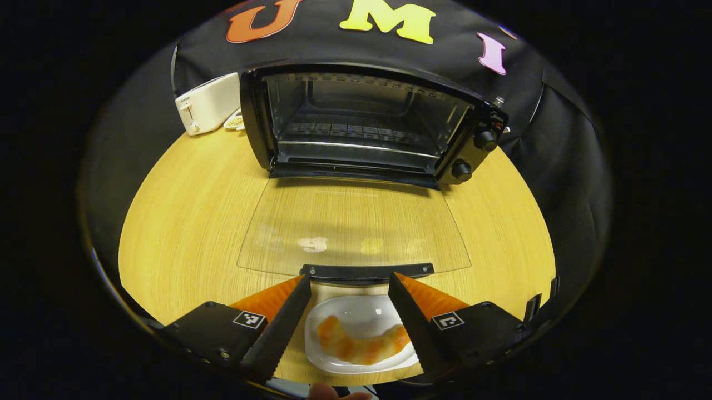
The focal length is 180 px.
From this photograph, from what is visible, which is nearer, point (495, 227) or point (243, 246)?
point (243, 246)

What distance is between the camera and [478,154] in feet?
0.695

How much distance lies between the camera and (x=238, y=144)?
1.044ft

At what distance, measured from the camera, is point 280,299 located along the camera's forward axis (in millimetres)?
99

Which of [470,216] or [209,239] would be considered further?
[470,216]

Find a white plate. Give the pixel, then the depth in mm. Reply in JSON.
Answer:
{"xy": [356, 311], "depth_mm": 157}

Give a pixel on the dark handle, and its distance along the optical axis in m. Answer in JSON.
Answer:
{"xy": [367, 271], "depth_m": 0.172}

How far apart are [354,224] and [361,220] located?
0.014m

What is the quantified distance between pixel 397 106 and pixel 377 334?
19.39 inches

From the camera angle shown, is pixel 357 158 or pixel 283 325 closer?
pixel 283 325

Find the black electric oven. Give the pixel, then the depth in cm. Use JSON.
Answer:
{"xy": [361, 128], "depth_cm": 30.5}

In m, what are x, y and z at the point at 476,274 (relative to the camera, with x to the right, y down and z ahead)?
(0.192, 0.125, 0.209)

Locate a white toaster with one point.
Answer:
[208,103]

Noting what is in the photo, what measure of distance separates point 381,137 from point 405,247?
21.2 centimetres

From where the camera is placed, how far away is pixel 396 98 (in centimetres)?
34.9

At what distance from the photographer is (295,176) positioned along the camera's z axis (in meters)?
0.254

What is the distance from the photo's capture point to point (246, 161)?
29.1 centimetres

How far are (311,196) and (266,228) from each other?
8.8 centimetres

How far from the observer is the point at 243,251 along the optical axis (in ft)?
0.652

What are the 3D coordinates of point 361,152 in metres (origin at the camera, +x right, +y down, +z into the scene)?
(0.011, -0.090, 0.263)

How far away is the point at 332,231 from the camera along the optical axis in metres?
0.235
